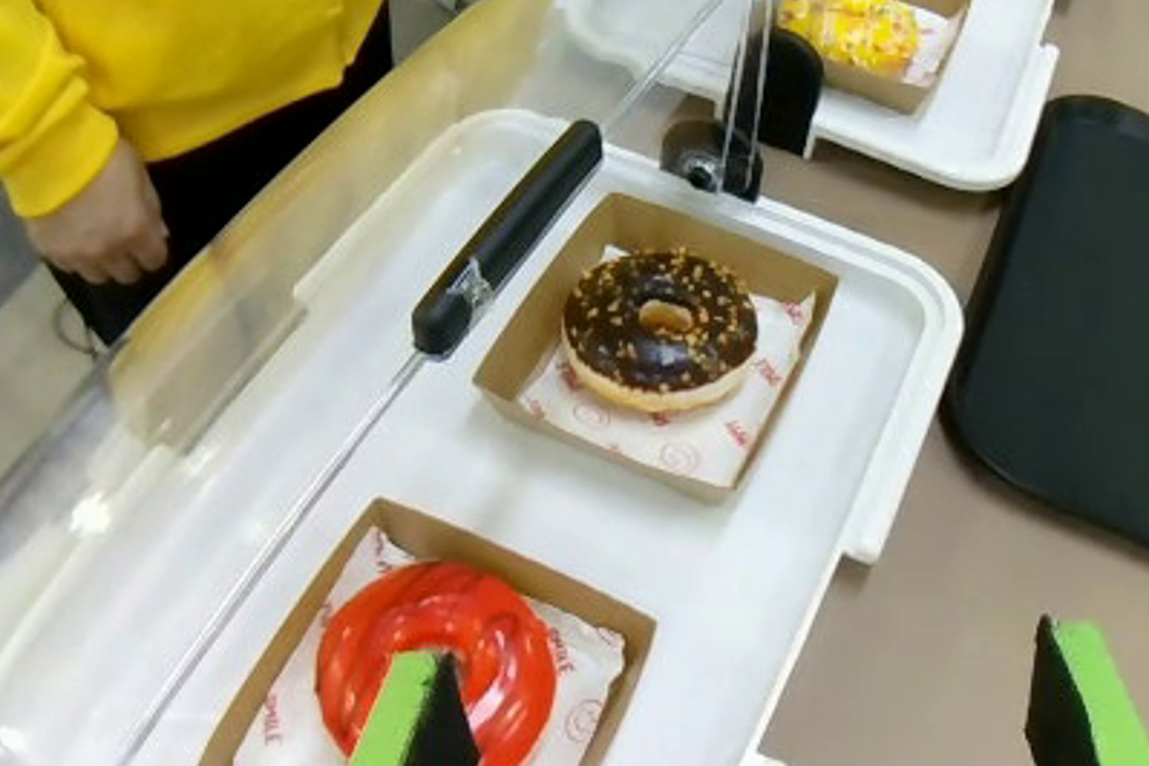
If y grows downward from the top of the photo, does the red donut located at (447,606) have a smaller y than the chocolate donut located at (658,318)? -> no
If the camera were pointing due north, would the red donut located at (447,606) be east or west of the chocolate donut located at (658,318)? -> west
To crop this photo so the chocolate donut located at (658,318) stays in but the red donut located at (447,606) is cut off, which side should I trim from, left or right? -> left
